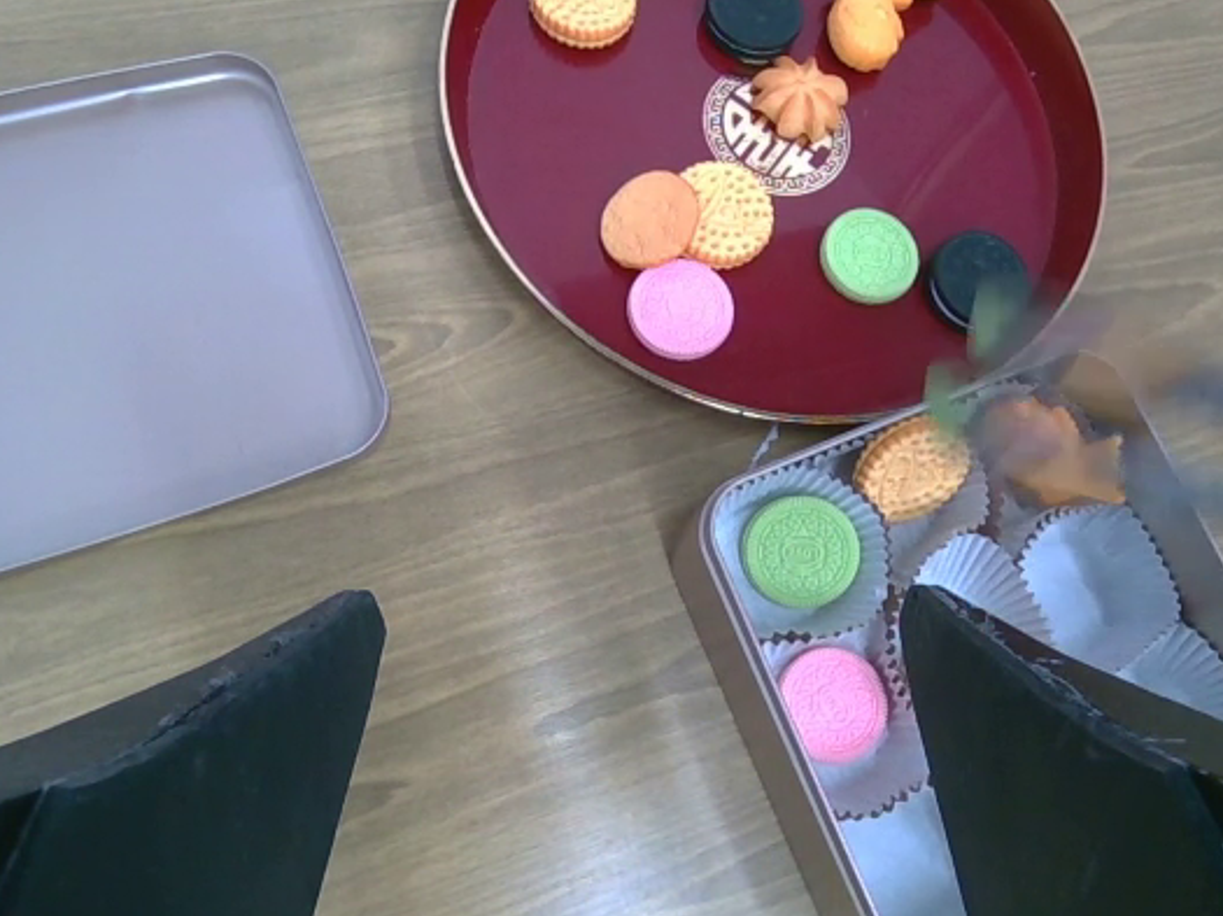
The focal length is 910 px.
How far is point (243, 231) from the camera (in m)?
0.361
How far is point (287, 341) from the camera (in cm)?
35.4
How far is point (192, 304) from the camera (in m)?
0.351
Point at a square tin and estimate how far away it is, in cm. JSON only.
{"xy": [704, 574], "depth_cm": 31.8}
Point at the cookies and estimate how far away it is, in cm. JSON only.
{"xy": [681, 308], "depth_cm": 37.4}
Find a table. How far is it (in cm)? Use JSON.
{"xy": [481, 709], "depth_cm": 33.5}
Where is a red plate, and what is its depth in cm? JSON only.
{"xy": [574, 159], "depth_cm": 39.1}
